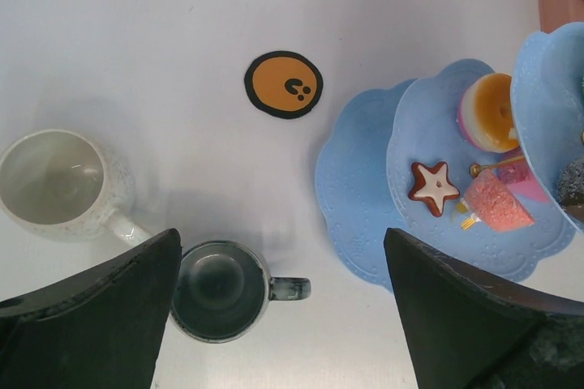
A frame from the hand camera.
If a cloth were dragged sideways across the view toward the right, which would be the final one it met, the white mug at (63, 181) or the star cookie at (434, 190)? The star cookie.
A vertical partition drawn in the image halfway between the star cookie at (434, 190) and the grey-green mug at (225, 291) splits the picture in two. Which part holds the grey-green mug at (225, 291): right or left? Left.
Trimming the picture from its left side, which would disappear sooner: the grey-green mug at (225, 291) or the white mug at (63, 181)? The white mug.
